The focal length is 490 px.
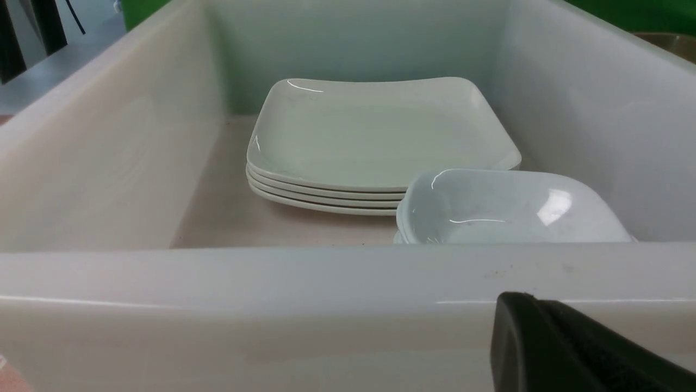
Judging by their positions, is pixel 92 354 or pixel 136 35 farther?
pixel 136 35

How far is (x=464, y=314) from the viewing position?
140 millimetres

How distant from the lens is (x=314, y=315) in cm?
14.1

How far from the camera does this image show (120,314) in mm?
142

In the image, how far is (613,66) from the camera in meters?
0.376

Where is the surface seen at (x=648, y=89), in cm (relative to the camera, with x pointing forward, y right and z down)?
(33.5, 20.3, -7.6)

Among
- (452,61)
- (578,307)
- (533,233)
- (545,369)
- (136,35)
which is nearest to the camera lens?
(545,369)

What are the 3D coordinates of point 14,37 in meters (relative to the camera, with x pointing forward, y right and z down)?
(0.777, -0.531, -0.261)

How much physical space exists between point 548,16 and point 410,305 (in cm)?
43.3

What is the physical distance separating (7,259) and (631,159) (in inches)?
14.38

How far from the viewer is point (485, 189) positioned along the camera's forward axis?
32.8 centimetres

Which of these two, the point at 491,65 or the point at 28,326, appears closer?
the point at 28,326

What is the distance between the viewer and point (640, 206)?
337 millimetres

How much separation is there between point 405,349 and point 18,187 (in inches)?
7.47

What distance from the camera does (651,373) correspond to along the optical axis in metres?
0.083

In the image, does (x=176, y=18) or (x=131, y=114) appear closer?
(x=131, y=114)

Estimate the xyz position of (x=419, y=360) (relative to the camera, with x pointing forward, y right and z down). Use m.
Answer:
(0.152, 0.021, 0.049)

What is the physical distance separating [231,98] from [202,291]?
0.478 m

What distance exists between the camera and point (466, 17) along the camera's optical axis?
562 millimetres

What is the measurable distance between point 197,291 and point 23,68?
84.4cm

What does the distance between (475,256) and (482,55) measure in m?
0.486

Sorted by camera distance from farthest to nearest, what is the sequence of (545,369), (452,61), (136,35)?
(452,61), (136,35), (545,369)

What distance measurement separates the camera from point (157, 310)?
0.141 m
